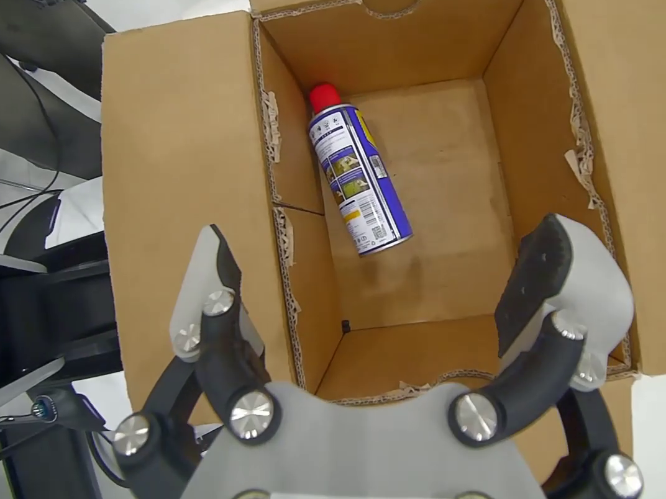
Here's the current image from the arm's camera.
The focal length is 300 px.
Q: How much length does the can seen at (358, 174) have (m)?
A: 0.196 m
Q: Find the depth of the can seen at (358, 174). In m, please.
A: 0.298 m
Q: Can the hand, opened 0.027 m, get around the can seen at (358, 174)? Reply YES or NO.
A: NO
